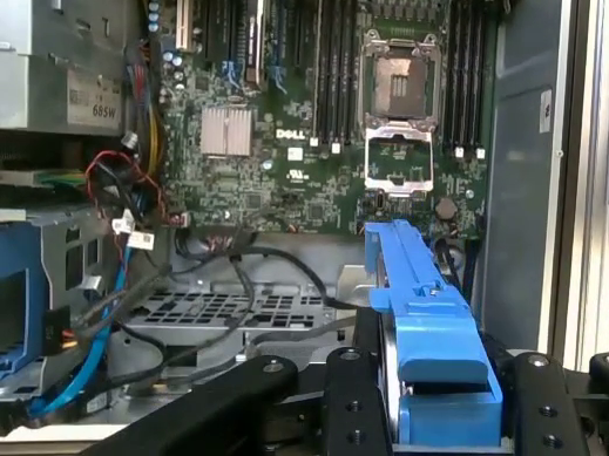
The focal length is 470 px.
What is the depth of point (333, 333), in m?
0.37
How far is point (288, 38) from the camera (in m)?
0.43
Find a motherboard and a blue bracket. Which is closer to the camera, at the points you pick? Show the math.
Motherboard: pixel (323, 52), depth ≈ 43.4 cm
Blue bracket: pixel (440, 348), depth ≈ 10.9 cm
Depths: 10.9 < 43.4
Answer: blue bracket
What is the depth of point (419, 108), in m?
0.44
